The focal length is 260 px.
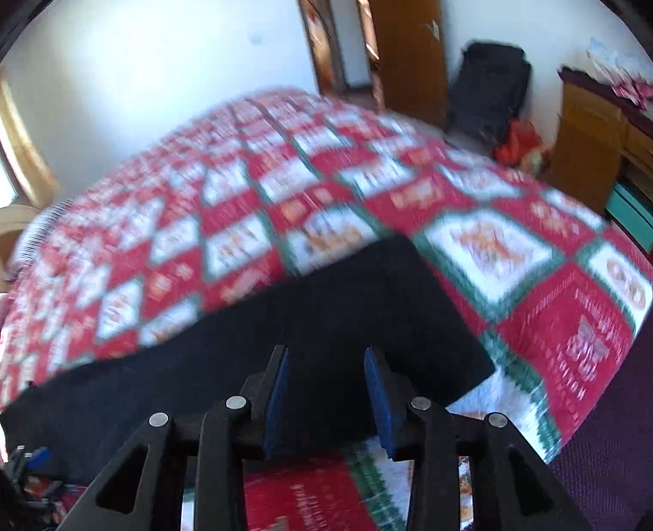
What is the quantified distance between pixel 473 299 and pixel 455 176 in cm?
18.7

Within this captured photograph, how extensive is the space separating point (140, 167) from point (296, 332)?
103.1 centimetres

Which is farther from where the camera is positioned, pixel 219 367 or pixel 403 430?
pixel 219 367

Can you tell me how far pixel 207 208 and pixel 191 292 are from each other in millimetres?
184

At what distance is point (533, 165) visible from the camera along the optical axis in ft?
3.253

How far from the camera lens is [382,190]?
277 millimetres

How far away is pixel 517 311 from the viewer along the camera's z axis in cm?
11.8

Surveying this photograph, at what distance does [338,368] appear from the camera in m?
0.127

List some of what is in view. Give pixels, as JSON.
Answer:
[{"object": "wooden dresser", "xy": [589, 128]}]

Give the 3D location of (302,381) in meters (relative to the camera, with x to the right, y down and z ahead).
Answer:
(-0.013, 0.060, 0.128)

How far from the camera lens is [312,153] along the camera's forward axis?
17.03 inches

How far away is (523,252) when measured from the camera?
0.482ft

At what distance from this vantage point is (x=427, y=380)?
109 millimetres

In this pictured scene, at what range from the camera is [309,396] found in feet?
0.399

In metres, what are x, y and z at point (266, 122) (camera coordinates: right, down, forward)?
(-0.171, -0.414, 0.666)

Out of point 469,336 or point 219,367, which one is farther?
point 219,367

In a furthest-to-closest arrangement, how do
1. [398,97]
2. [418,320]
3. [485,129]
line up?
[398,97]
[485,129]
[418,320]

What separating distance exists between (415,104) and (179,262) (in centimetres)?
261.7
